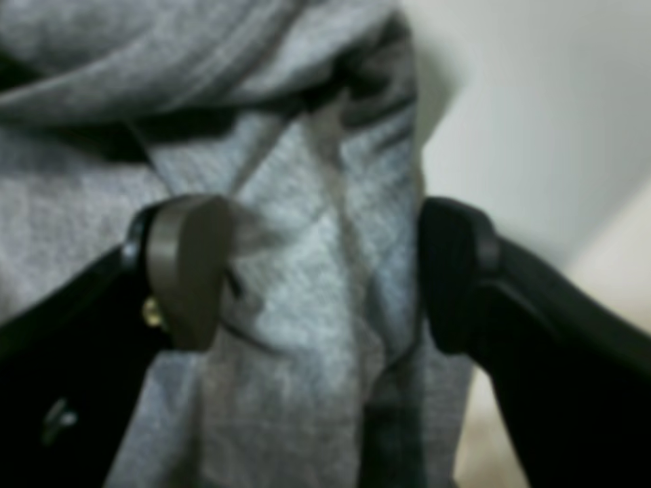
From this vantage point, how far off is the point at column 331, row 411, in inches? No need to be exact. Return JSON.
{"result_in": 4}
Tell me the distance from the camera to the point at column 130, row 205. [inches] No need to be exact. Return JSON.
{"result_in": 4}
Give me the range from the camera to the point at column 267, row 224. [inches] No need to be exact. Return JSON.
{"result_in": 4}
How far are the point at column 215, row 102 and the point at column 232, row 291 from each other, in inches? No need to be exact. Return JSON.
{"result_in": 2}
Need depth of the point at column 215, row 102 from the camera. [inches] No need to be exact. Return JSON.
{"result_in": 4}
